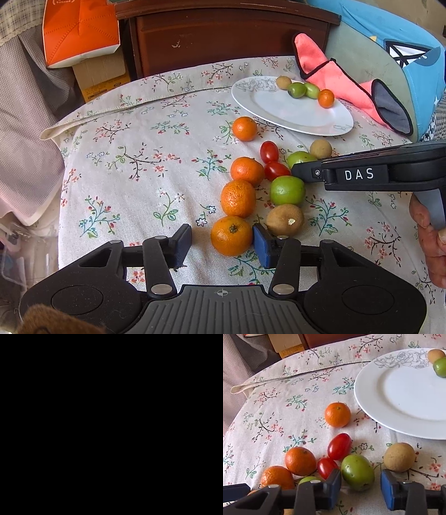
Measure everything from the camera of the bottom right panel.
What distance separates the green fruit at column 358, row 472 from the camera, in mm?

around 154 mm

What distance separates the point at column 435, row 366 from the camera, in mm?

around 229 mm

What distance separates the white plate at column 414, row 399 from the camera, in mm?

around 217 mm

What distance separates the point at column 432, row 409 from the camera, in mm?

around 197 mm

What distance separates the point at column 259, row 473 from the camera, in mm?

around 221 mm

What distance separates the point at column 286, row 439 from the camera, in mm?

around 246 mm

